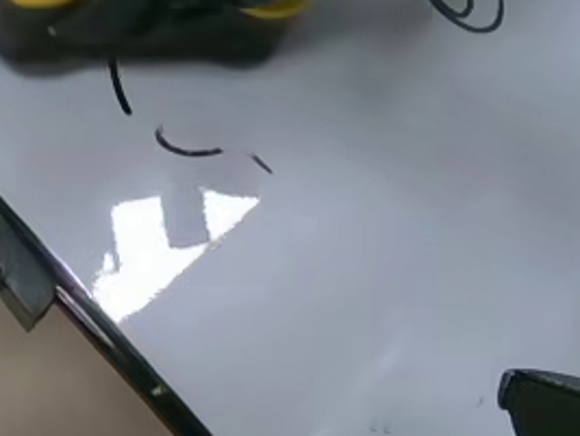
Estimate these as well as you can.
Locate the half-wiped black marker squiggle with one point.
(192, 152)

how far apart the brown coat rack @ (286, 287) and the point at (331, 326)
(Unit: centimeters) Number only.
no brown coat rack in view

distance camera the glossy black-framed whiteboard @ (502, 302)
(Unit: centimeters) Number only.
18.5

